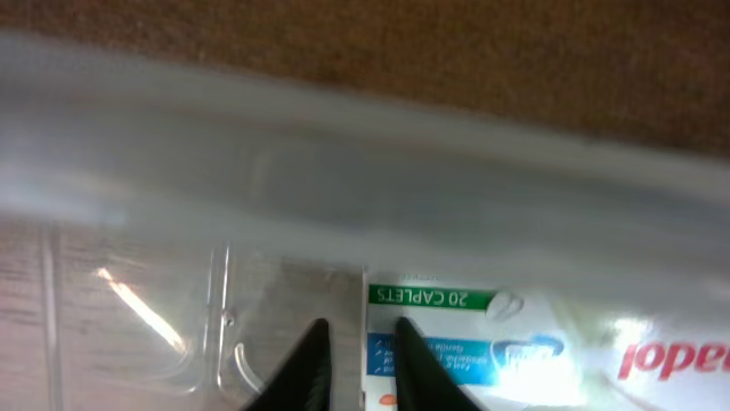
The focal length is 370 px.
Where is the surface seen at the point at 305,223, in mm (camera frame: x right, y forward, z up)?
(-20, 123, -5)

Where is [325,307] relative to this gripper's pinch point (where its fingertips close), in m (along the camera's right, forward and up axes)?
(-0.014, 0.037, -0.002)

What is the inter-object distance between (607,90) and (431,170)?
0.058m

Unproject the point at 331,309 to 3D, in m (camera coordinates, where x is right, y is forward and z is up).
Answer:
(-0.012, 0.131, -0.037)

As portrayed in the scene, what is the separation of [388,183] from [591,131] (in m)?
0.066

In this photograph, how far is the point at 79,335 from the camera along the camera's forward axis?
0.135m

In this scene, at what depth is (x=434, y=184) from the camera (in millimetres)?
119

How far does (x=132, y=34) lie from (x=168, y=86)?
0.016 m

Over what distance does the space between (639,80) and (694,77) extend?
1.6 centimetres

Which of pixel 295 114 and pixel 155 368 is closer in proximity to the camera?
pixel 295 114

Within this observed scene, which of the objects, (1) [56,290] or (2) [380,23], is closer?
(2) [380,23]

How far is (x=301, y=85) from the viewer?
11.1 centimetres

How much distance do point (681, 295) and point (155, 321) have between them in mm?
180

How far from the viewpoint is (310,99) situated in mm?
112

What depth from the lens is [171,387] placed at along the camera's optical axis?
14.2 cm

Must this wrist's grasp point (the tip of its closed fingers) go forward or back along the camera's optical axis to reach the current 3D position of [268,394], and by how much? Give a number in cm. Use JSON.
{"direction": "back", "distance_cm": 3.6}

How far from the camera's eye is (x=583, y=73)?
110mm

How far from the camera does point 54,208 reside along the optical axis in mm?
121

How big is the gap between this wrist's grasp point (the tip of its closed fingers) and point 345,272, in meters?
0.034

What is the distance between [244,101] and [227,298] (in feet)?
0.224

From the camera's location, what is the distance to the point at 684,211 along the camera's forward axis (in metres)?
0.120

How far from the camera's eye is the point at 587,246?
4.77 inches

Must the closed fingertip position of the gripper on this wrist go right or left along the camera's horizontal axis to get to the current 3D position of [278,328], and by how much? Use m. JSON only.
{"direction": "left", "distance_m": 0.031}

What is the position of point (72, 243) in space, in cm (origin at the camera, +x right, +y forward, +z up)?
(-10.0, 12.5, -1.3)

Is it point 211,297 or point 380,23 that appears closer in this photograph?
point 380,23
